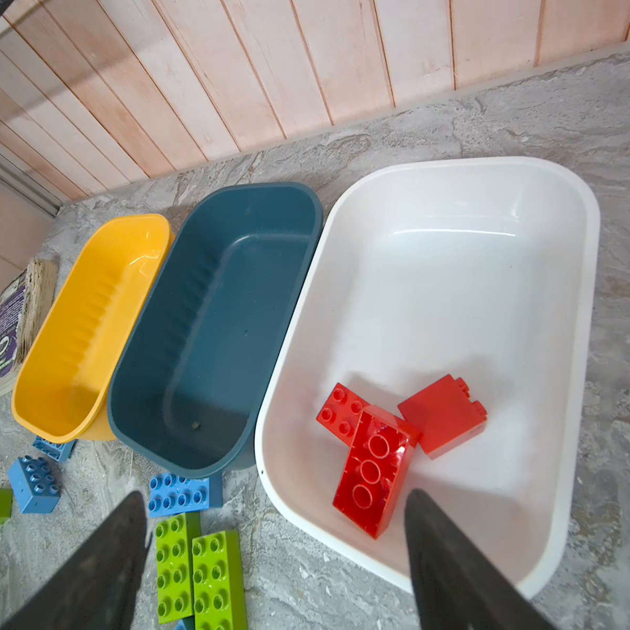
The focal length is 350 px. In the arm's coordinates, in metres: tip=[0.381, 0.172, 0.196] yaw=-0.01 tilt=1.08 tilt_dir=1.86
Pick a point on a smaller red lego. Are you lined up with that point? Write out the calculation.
Smaller red lego: pixel (440, 410)
Where the gripper would land if lowered straight down: (387, 520)
Offset right in the picture: about 0.040 m
Offset up in the picture: about 0.055 m
Picture right, in the arm's axes = (cos(yaw), sin(yaw)) = (cos(-0.01), sin(-0.01)) = (1.000, -0.010)
Picture up, in the arm's axes = (-sin(yaw), cos(yaw)) = (0.010, 1.000)
Move = offset right * picture right + offset up * picture up = 0.040 * (1.000, -0.010) + 0.055 * (0.010, 1.000) = (0.041, 0.055) m
Goal = tip + move = (0.381, 0.172) + (0.041, 0.055) = (0.422, 0.227) m
Length of the move = sqrt(0.041^2 + 0.055^2) = 0.069 m
Lined up (within 0.02 m)? 0.069 >= 0.02, so no
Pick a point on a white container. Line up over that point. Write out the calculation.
White container: pixel (450, 281)
Where the gripper would land if lowered straight down: (387, 520)
Offset right in the picture: about 0.068 m
Offset up in the picture: about 0.154 m
Picture right, in the arm's axes = (cos(yaw), sin(yaw)) = (cos(-0.01), sin(-0.01)) = (1.000, -0.010)
Picture up, in the arm's axes = (-sin(yaw), cos(yaw)) = (0.010, 1.000)
Move = offset right * picture right + offset up * picture up = 0.068 * (1.000, -0.010) + 0.154 * (0.010, 1.000) = (0.070, 0.153) m
Goal = tip + move = (0.381, 0.172) + (0.070, 0.153) = (0.451, 0.325) m
Length of the move = sqrt(0.070^2 + 0.153^2) = 0.168 m
Lined up before the move (within 0.02 m)? 0.168 >= 0.02, so no
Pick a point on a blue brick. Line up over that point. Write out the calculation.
Blue brick: pixel (30, 475)
Where the gripper would land if lowered straight down: (387, 520)
Offset right in the picture: about -0.376 m
Offset up in the picture: about 0.046 m
Picture right, in the arm's axes = (cos(yaw), sin(yaw)) = (cos(-0.01), sin(-0.01)) = (1.000, -0.010)
Picture up, in the arm's axes = (-sin(yaw), cos(yaw)) = (0.010, 1.000)
Move = offset right * picture right + offset up * picture up = -0.376 * (1.000, -0.010) + 0.046 * (0.010, 1.000) = (-0.376, 0.050) m
Goal = tip + move = (0.381, 0.172) + (-0.376, 0.050) = (0.005, 0.222) m
Length of the move = sqrt((-0.376)^2 + 0.050^2) = 0.379 m
Lined up before the move (within 0.02 m)? 0.379 >= 0.02, so no
